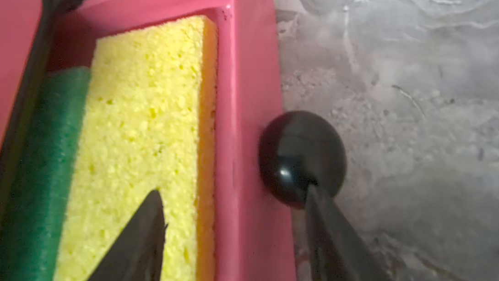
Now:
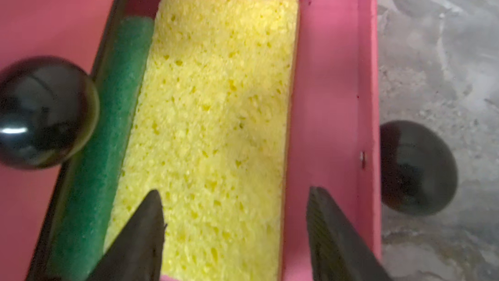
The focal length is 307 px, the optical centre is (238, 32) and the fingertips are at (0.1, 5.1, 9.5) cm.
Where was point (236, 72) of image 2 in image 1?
[155, 99]
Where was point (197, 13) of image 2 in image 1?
[124, 52]
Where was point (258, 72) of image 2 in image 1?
[173, 95]
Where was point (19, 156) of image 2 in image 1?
out of view
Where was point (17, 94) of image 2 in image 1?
out of view
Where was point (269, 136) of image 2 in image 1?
[183, 155]
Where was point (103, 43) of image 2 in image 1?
[21, 98]
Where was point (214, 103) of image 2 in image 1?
[137, 134]
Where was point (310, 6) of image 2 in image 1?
[225, 21]
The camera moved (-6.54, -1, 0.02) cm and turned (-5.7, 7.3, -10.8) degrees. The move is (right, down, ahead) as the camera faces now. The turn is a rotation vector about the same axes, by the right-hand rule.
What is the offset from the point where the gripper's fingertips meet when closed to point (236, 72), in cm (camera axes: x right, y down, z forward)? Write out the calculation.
Same point in image 1: (155, 99)
Lens distortion: small
With the camera's turn undone = (155, 99) rotated by (5.7, -7.3, 10.8) degrees = (104, 49)
Shift in x = 104 − 236 = -132 px
Pixels from centre = 104 − 238 = -134 px
Depth = (focal length × move right − pixels from centre × move ahead) ÷ shift = (307 × (-6.54) − (-134) × 0.02) ÷ (-132) = (-2007.78 − (-2.68)) ÷ (-132) = -2005.1 ÷ (-132) = 15.2 cm
Right of the camera ≈ -0.1 cm
Down from the camera ≈ 1.8 cm
From the fingertips = (right, down, depth) − fingertips = (-0.1, 1.8, 15.2) − (0.1, 5.1, 9.5) = (-0.2, -3.3, 5.7) cm
Between the fingers? no
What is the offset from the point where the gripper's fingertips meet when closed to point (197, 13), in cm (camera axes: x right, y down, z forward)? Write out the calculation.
Same point in image 1: (124, 52)
Lens distortion: small
With the camera's turn undone = (124, 52) rotated by (5.7, -7.3, 10.8) degrees = (78, -5)
Shift in x = 78 − 197 = -119 px
Pixels from centre = 78 − 238 = -160 px
Depth = (focal length × move right − pixels from centre × move ahead) ÷ shift = (307 × (-6.54) − (-160) × 0.02) ÷ (-119) = (-2007.78 − (-3.2)) ÷ (-119) = -2004.58 ÷ (-119) = 16.8 cm
Right of the camera = (x − centre x) × depth ÷ focal length = (197 − 238) × 16.8 ÷ 307 = -2.2 cm
Down from the camera = (y − centre y) × depth ÷ focal length = (13 − 32) × 16.8 ÷ 307 = -1.0 cm
From the fingertips = (right, down, depth) − fingertips = (-2.2, -1.0, 16.8) − (0.1, 5.1, 9.5) = (-2.3, -6.1, 7.3) cm
Between the fingers? no
